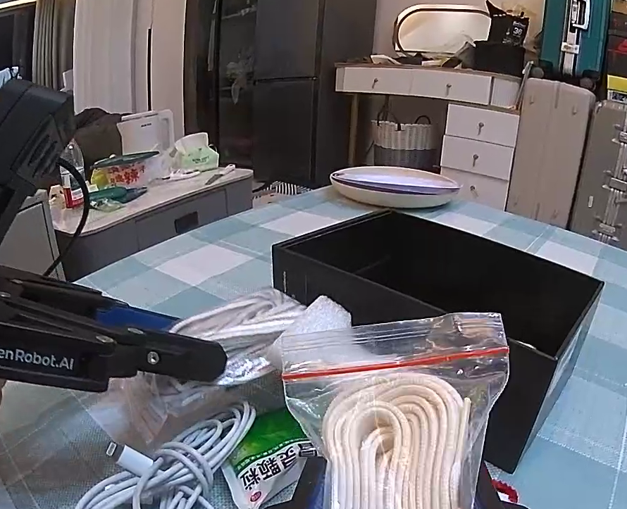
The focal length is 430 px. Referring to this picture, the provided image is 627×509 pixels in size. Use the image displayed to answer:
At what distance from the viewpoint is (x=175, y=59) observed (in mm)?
3046

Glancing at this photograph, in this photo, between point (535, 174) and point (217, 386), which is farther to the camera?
point (535, 174)

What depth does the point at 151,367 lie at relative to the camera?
6.68 inches

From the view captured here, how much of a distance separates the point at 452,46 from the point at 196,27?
1.829m

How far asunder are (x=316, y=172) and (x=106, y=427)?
7.652 feet

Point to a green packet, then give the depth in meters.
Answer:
(268,454), 0.185 meters

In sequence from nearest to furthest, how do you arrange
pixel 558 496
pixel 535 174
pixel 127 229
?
pixel 558 496 → pixel 127 229 → pixel 535 174

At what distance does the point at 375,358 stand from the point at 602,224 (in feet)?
6.085

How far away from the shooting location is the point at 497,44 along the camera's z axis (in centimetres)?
170.6

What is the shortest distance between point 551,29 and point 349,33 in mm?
1167

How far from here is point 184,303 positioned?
1.175 ft

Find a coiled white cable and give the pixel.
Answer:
[149,489]

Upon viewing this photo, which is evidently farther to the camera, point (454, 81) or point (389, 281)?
point (454, 81)

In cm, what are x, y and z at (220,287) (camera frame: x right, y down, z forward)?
(-8.4, 2.7, 38.2)

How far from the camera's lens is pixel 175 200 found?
1079mm

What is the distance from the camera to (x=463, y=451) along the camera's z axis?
98 millimetres

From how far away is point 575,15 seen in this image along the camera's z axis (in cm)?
141.4

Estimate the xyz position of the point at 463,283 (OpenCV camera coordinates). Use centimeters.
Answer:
(10.8, 1.9, 30.1)

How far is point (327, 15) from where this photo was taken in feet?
7.097
